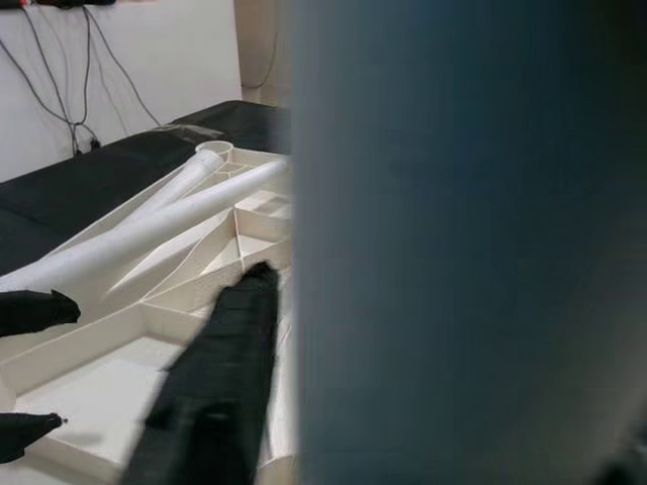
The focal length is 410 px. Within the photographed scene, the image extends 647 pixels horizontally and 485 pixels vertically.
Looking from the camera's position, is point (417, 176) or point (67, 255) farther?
point (67, 255)

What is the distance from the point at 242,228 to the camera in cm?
47.8

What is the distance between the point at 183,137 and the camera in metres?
0.78

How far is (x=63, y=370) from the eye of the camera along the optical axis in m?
0.32

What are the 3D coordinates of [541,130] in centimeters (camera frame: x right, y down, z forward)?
(2.6, -1.3, 5.0)

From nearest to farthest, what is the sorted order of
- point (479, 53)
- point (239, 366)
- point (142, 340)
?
point (479, 53) → point (239, 366) → point (142, 340)

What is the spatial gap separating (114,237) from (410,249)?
38.2 cm

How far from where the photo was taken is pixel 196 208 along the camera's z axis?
1.409ft

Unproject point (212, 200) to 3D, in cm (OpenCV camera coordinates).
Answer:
(-12.2, -4.2, 44.4)

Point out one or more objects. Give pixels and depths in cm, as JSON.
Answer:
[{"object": "leg", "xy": [464, 243], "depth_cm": 5.6}]

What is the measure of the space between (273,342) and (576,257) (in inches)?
2.21

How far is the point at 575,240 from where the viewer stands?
54 mm

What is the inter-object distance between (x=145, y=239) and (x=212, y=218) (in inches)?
4.94

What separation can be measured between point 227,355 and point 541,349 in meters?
0.05

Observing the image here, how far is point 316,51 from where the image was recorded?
5.1 cm

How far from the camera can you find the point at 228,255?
44.7cm

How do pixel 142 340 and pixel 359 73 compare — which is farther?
pixel 142 340

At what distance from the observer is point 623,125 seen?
48 mm
